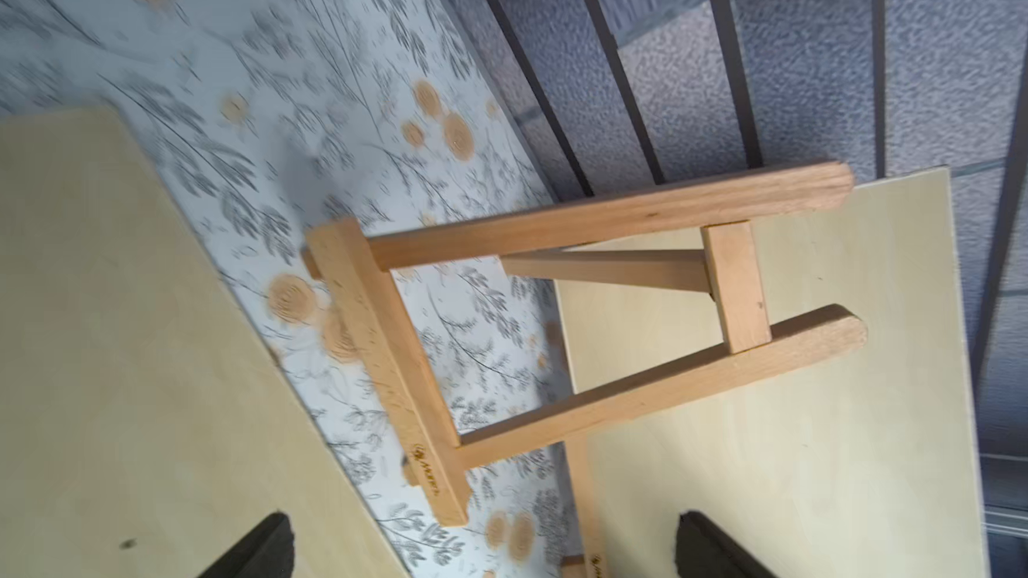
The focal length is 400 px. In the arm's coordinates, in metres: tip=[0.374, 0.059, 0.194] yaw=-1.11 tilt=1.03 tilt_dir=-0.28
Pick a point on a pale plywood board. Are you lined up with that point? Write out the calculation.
Pale plywood board: pixel (109, 419)
Spot straight below the gripper: (238, 457)
Offset right in the image ~ -0.053 m
Offset up in the image ~ 0.021 m
Image right, in the arm's axes = (cos(yaw), sin(yaw)) = (cos(-1.11), sin(-1.11)) = (0.445, -0.896)
Image up, in the arm's axes = (-sin(yaw), cos(yaw)) = (0.896, 0.445)
Move = offset right * image right + offset up * image up = -0.053 * (0.445, -0.896) + 0.021 * (0.896, 0.445) = (-0.005, 0.057) m
Goal = tip + move = (0.374, 0.059) + (-0.005, 0.057) = (0.369, 0.116) m
Length of the move = sqrt((-0.005)**2 + 0.057**2) = 0.057 m
Lined up (within 0.02 m)? 0.057 >= 0.02, so no
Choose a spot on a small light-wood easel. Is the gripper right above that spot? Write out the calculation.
Small light-wood easel: pixel (761, 351)
Spot straight below the gripper: (238, 457)
Offset right in the image ~ 0.148 m
Offset up in the image ~ 0.048 m
Image right, in the arm's axes = (cos(yaw), sin(yaw)) = (cos(-1.11), sin(-1.11)) = (0.445, -0.896)
Image up, in the arm's axes = (-sin(yaw), cos(yaw)) = (0.896, 0.445)
Move = offset right * image right + offset up * image up = 0.148 * (0.445, -0.896) + 0.048 * (0.896, 0.445) = (0.109, -0.111) m
Goal = tip + move = (0.374, 0.059) + (0.109, -0.111) = (0.483, -0.052) m
Length of the move = sqrt(0.109**2 + (-0.111)**2) = 0.156 m
Lined up (within 0.02 m)? 0.156 >= 0.02, so no
